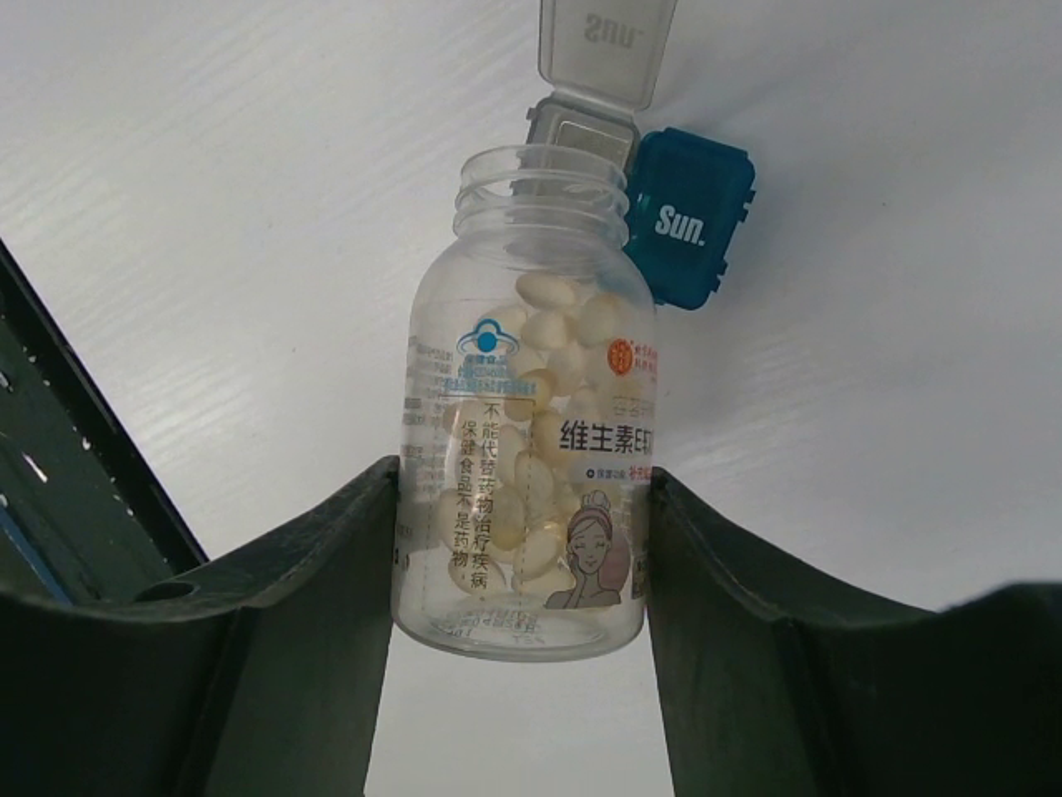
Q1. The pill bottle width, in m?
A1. About 0.047 m.

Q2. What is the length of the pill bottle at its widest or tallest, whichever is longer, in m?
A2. About 0.092 m.

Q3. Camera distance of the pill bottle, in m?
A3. About 0.110 m.

